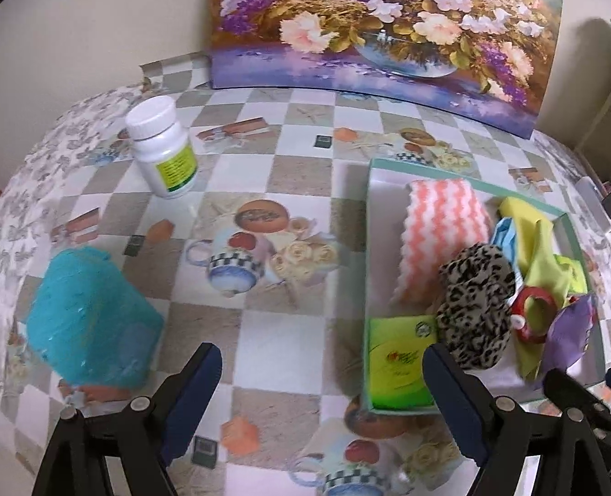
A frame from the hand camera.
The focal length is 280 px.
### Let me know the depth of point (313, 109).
36.3 centimeters.

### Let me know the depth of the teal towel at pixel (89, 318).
12.2 centimeters.

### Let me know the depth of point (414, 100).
39.0 centimeters.

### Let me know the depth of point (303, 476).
15.0 centimeters.

